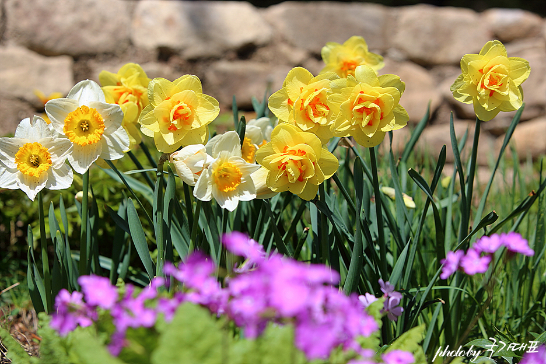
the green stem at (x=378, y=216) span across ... 0.7 centimeters
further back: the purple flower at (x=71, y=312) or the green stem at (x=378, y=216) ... the green stem
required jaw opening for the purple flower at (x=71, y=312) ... 3.5 centimeters
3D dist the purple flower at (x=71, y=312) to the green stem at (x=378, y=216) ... 35.8 centimeters
